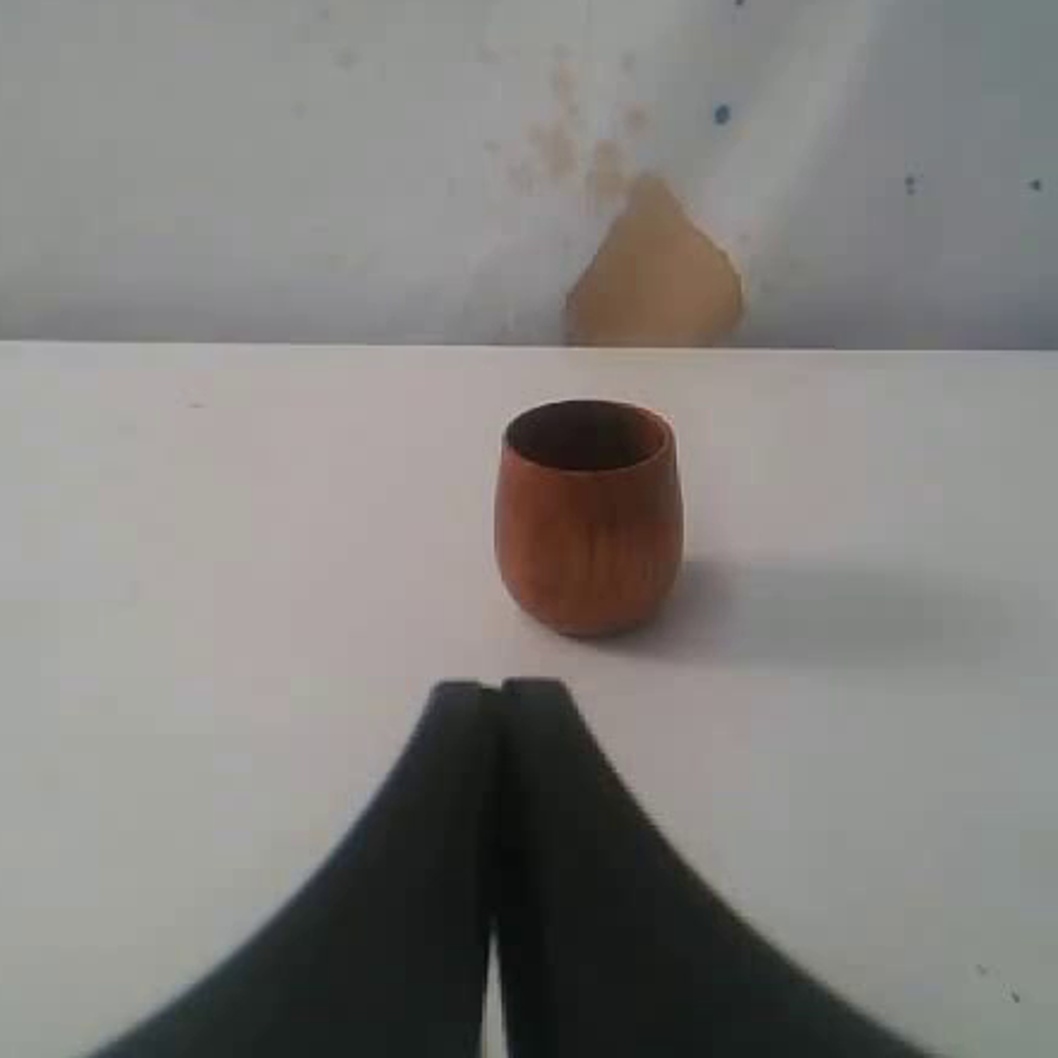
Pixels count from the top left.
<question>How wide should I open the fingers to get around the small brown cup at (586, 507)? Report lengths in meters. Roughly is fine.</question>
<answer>Close to 0.07 meters.</answer>
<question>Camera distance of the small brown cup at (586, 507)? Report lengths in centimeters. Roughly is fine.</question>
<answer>Roughly 43 centimeters from the viewpoint.</answer>
